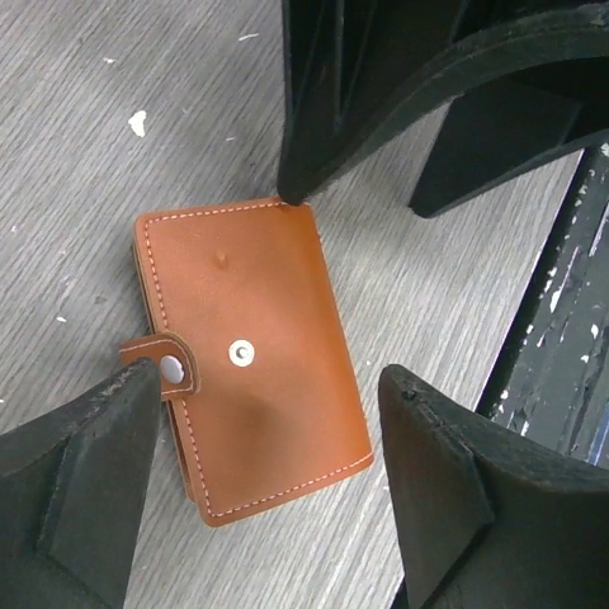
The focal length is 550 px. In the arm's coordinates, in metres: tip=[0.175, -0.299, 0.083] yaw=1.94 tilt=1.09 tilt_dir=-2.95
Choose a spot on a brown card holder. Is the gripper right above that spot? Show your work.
Brown card holder: at (244, 345)
Going straight down, the gripper lands at: (235, 381)
Gap right in the image ≈ 0.002 m
Gap up in the image ≈ 0.012 m
Image right, in the arm's axes = (cos(yaw), sin(yaw)) = (cos(1.94), sin(1.94)) = (-0.361, 0.933)
Image up, in the arm's axes = (-sin(yaw), cos(yaw)) = (-0.933, -0.361)
Move = gap right × image right + gap up × image up = 0.002 × (-0.361, 0.933) + 0.012 × (-0.933, -0.361) = (-0.012, -0.002) m
Goal = tip + move = (0.175, -0.299) + (-0.012, -0.002) = (0.163, -0.301) m
Length of the move = √((-0.012)² + (-0.002)²) = 0.012 m
Lined up (within 0.02 m)? 0.012 < 0.02, so yes
